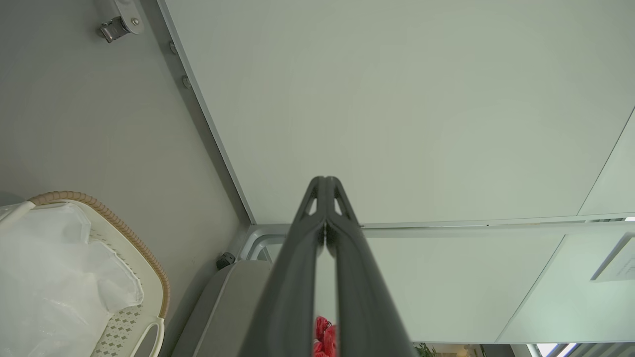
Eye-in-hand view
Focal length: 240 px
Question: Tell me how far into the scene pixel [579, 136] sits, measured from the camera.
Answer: 60.4 centimeters

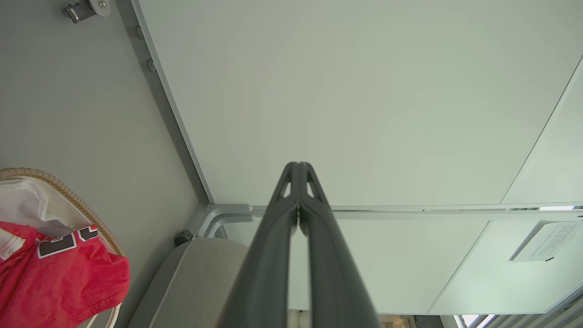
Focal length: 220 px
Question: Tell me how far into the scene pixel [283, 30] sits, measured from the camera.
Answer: 54.6 centimeters

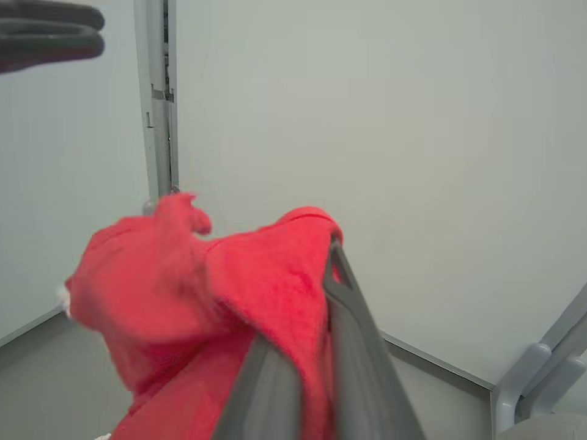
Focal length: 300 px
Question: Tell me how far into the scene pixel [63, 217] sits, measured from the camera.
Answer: 60.5 centimeters

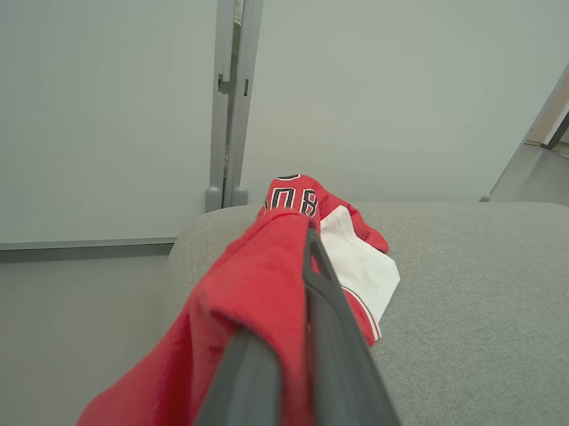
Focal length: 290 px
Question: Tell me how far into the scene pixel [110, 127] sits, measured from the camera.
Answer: 60.8 centimeters

